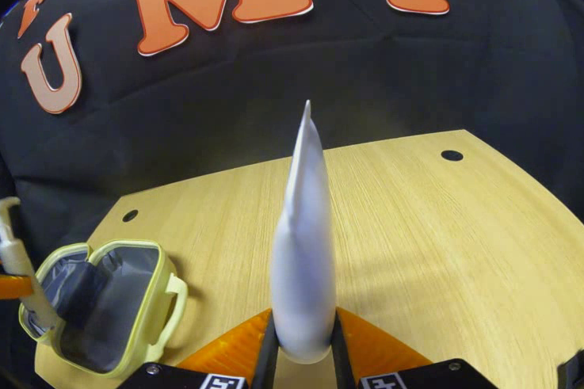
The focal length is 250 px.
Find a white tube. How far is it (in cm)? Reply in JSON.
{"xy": [302, 270], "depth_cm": 9.6}
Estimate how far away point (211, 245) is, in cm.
43.7
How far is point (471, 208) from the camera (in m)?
0.377
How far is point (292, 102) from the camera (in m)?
0.517
